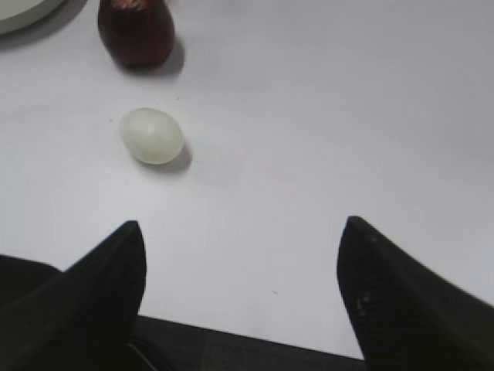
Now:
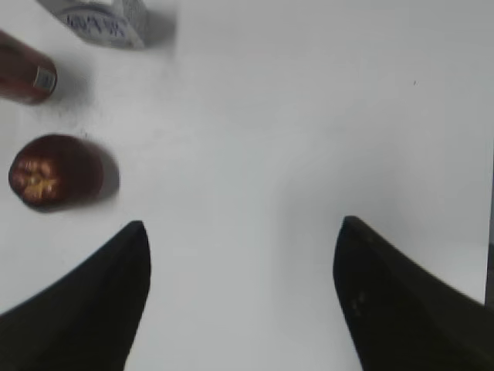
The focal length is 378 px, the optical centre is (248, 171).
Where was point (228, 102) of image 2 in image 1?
[317, 18]
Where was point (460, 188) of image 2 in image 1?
out of view
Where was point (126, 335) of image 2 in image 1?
on the gripper
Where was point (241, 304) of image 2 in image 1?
[301, 197]
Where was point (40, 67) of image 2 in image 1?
out of view
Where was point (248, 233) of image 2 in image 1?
[318, 129]
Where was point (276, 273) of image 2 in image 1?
[344, 173]
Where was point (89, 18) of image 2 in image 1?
out of view
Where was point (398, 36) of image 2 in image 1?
out of view
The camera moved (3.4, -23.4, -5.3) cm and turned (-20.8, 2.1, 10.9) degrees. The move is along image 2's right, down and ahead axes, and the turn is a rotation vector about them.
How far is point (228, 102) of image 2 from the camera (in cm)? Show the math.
Same point in image 1: (317, 18)
Lens distortion: small
Corrected for the turn = (317, 18) rotated by (20.8, -2.1, -10.9) degrees = (266, -190)
Disparity in y = -190 - 102 = -292 px
Pixels from centre = -190 - 171 = -361 px
Depth = (focal length · move down - pixels from centre · move ahead) / disparity = (378 · (-23.4) - (-361) · (-5.3)) / (-292) = (-8845.2 - 1913.3) / (-292) = -10758.5 / (-292) = 36.8 cm
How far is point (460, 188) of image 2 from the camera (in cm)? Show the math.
Same point in image 1: out of view, so can't triangulate
Depth by eye ≈ 36.9 cm
